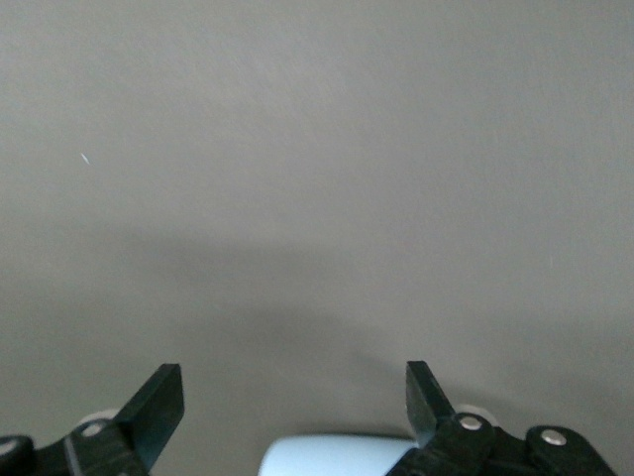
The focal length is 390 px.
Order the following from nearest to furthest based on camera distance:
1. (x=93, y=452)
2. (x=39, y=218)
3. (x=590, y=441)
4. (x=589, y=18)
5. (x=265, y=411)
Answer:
1. (x=93, y=452)
2. (x=589, y=18)
3. (x=590, y=441)
4. (x=265, y=411)
5. (x=39, y=218)

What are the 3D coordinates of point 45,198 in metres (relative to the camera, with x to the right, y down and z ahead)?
(-0.262, -0.041, 0.362)

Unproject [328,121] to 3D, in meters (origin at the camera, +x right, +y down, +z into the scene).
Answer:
(0.006, -0.085, 0.270)

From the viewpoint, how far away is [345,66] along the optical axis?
0.860 ft

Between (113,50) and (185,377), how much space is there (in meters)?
0.285

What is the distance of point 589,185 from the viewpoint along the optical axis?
0.226 m

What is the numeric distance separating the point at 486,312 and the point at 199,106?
26.0 cm

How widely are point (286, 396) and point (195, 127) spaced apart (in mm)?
226

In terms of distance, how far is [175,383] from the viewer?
0.147m

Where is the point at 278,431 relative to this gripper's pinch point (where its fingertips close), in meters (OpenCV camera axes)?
(-0.024, 0.093, 0.149)

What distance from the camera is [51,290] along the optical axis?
0.374 meters

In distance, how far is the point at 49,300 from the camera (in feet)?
1.238

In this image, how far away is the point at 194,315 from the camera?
1.066ft

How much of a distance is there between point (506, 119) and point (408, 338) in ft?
0.515

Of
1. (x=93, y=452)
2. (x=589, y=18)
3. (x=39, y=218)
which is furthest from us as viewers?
(x=39, y=218)

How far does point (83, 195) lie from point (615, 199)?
1.338ft

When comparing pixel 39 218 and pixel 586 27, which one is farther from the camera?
pixel 39 218

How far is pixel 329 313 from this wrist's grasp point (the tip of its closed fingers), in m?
0.124

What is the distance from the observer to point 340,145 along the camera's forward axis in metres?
0.269

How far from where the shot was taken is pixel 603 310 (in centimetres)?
23.1

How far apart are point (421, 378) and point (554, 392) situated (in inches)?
6.58

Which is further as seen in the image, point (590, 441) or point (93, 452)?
point (590, 441)

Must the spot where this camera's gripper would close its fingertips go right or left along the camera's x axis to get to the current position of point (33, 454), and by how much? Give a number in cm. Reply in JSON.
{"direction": "left", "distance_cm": 6.7}

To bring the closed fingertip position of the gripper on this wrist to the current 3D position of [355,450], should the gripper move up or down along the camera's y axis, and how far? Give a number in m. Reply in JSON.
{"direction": "down", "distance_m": 0.083}

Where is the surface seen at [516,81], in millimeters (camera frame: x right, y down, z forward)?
(119, -97, 231)

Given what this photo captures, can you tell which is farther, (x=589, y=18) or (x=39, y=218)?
(x=39, y=218)

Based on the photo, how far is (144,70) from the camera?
31.2 cm
